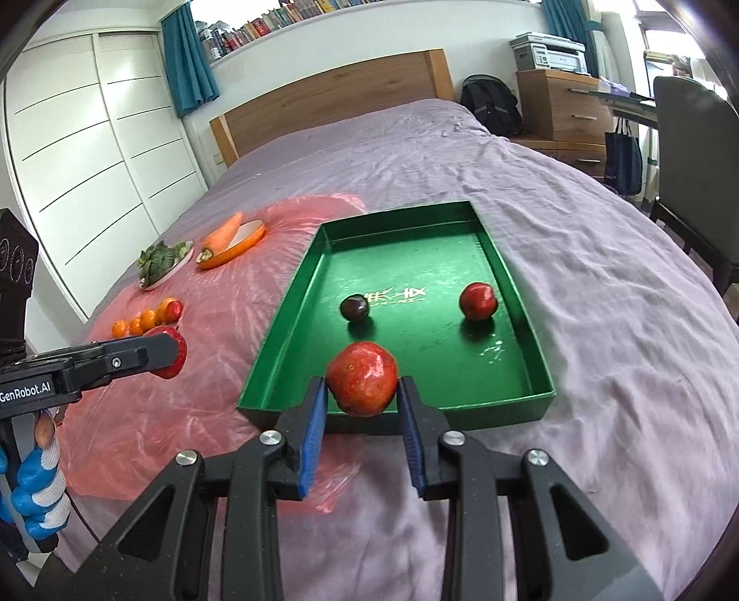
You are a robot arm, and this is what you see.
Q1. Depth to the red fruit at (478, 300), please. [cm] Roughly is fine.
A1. 22 centimetres from the camera.

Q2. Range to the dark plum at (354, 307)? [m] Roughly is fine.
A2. Around 0.26 metres.

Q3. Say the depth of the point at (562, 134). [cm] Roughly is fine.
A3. Roughly 101 centimetres from the viewpoint.

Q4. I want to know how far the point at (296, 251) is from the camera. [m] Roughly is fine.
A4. Maybe 0.42 metres.

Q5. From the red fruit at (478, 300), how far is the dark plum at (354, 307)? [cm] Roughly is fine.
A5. Just about 11 centimetres.

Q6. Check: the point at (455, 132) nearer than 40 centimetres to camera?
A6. no

